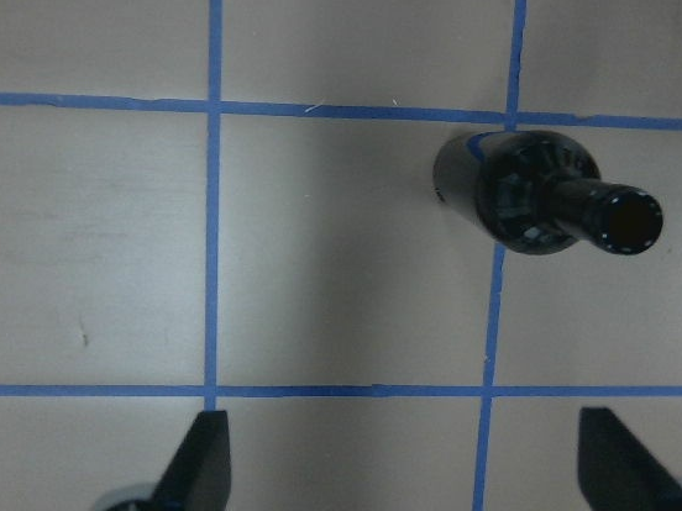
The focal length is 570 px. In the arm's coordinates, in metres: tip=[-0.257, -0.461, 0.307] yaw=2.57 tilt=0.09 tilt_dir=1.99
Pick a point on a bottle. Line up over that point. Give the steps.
Bottle: at (531, 186)
Going straight down, the gripper lands at: (340, 226)
Offset right in the picture ≈ 0.092 m
Offset up in the picture ≈ 0.050 m
Picture right, in the arm's axes = (cos(yaw), sin(yaw)) = (cos(2.57), sin(2.57)) = (-0.841, 0.541)
Picture up, in the arm's axes = (-sin(yaw), cos(yaw)) = (-0.541, -0.841)
Move = offset right × picture right + offset up × picture up = 0.092 × (-0.841, 0.541) + 0.050 × (-0.541, -0.841) = (-0.104, 0.008) m
Target = tip + move = (-0.257, -0.461) + (-0.104, 0.008) = (-0.361, -0.453) m
Distance to move = √((-0.104)² + 0.008²) = 0.104 m
Lined up before the move (within 0.02 m)? 0.104 ≥ 0.02, so no
